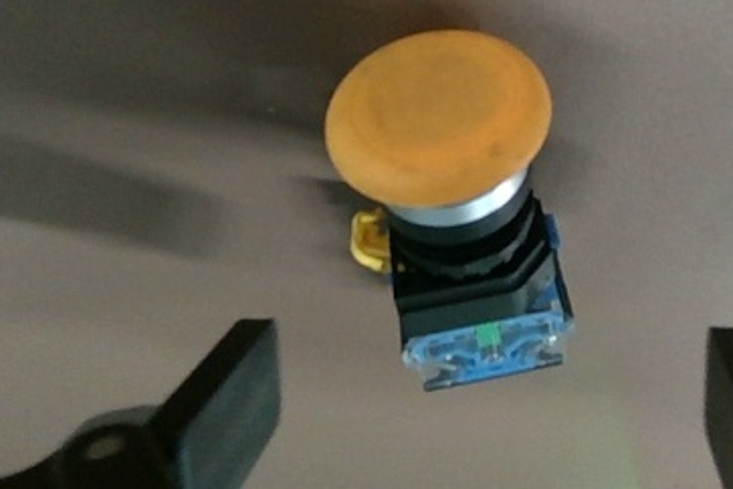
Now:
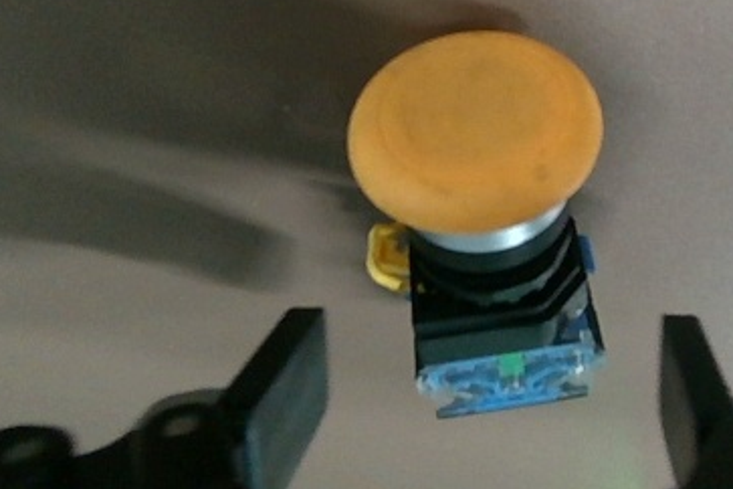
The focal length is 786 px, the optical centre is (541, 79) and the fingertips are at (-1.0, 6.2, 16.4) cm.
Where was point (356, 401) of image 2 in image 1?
[347, 380]
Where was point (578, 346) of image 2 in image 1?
[549, 315]
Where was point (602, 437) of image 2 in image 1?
[588, 407]
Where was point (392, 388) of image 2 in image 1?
[381, 364]
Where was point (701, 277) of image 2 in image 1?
[666, 249]
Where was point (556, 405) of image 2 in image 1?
[535, 373]
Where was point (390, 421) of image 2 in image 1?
[383, 397]
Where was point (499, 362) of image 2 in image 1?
[477, 333]
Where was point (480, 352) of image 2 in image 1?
[457, 323]
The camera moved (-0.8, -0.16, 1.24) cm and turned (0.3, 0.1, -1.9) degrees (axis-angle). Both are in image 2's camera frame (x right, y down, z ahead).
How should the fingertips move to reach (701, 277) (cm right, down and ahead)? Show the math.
In image 1: (666, 249)
Lens distortion: small
With the camera's turn undone = (666, 249) rotated by (-0.3, -0.1, 1.9) degrees = (659, 257)
Shift in x = 659 - 701 = -42 px
Pixels from centre = 659 - 541 = 118 px
Depth = (focal length * move right - pixels from centre * move ahead) / shift = (786 * (-0.8) - 118 * 1.24) / (-42) = (-628.8 - 146.32) / (-42) = -775.12 / (-42) = 18.5 cm
Right of the camera = (x - centre x) * depth / focal length = (701 - 541) * 18.5 / 786 = 3.8 cm
Down from the camera = (y - centre y) * depth / focal length = (277 - 79) * 18.5 / 786 = 4.7 cm
From the fingertips = (right, down, depth) - fingertips = (3.8, 4.7, 18.5) - (-1.0, 6.2, 16.4) = (4.8, -1.5, 2.1) cm
Is that point where the fingertips would close? no
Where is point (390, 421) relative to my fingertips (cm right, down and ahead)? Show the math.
In image 1: (383, 397)
Lens distortion: small
With the camera's turn undone = (383, 397) rotated by (-0.3, -0.1, 1.9) degrees = (371, 396)
Shift in y = 396 - 421 = -25 px
Pixels from centre = 396 - 79 = 317 px
Depth = (focal length * move down - pixels from centre * move ahead) / shift = (786 * (-0.16) - 317 * 1.24) / (-25) = (-125.76 - 393.08) / (-25) = -518.84 / (-25) = 20.8 cm
Right of the camera = (x - centre x) * depth / focal length = (390 - 541) * 20.8 / 786 = -4.0 cm
Down from the camera = (y - centre y) * depth / focal length = (421 - 79) * 20.8 / 786 = 9.1 cm
From the fingertips = (right, down, depth) - fingertips = (-4.0, 9.1, 20.8) - (-1.0, 6.2, 16.4) = (-3.0, 2.9, 4.4) cm
Is that point where the fingertips would close? no
